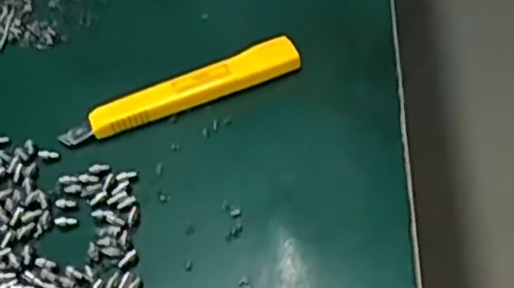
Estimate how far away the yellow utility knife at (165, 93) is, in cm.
36.5
